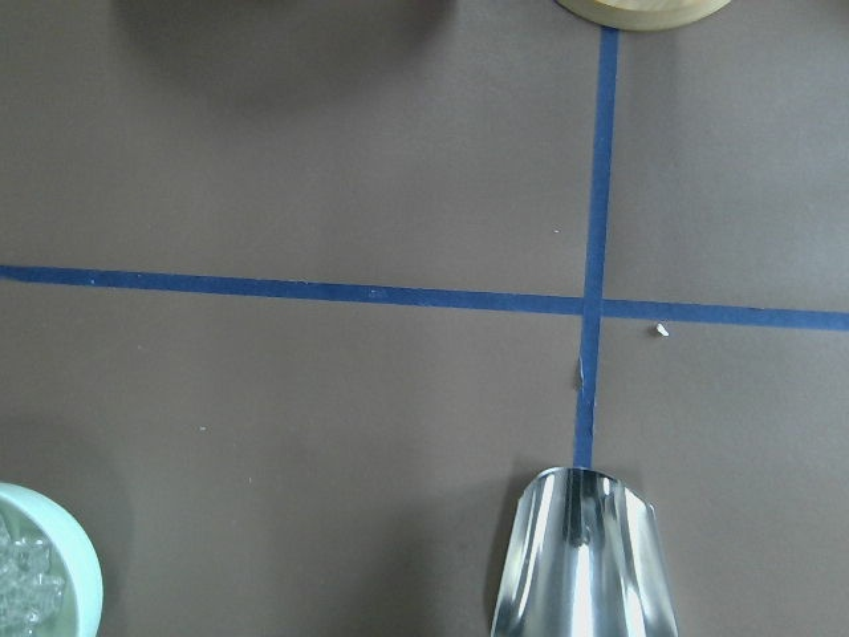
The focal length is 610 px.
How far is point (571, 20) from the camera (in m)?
0.346
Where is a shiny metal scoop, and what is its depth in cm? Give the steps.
Location: (585, 576)
Edges: (507, 552), (661, 552)
Span in the image = 661 - 507 = 154 px
Real span ≈ 8.0 cm
Distance = focal length * real span / span in the image = 610 * 8.0 / 154 = 31.7 cm
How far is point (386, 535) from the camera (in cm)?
34.2
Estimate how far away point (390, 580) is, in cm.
34.1
